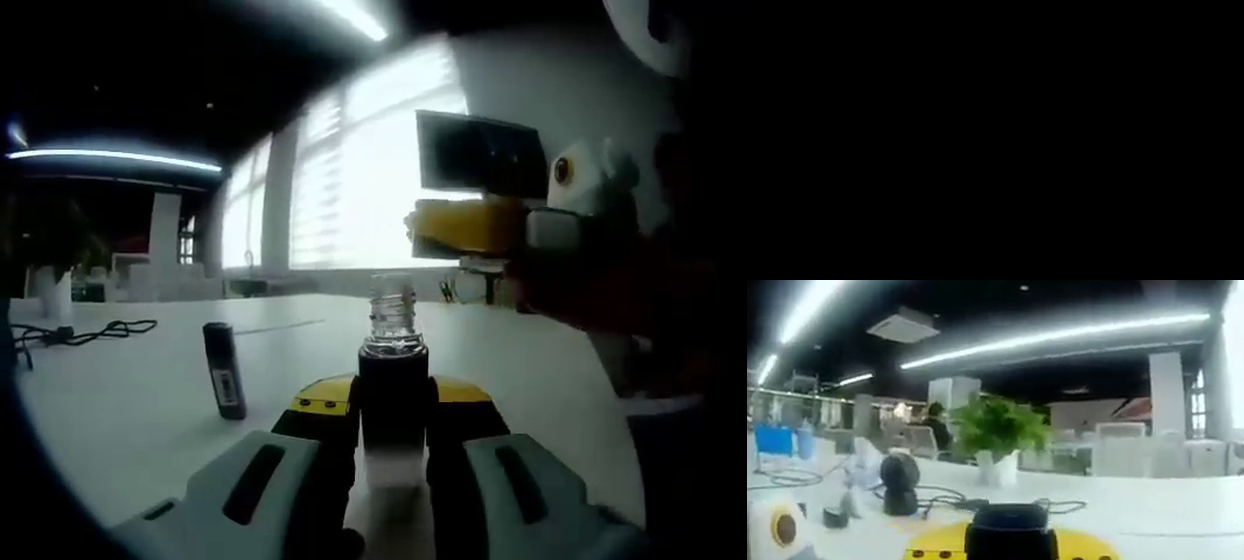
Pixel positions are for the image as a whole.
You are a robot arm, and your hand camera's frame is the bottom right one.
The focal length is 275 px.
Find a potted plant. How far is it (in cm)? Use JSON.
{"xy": [997, 429], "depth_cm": 86.9}
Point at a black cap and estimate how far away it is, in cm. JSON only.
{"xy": [1009, 550], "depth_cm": 8.6}
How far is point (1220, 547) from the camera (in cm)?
29.9
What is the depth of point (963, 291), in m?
3.064
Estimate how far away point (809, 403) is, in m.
4.055
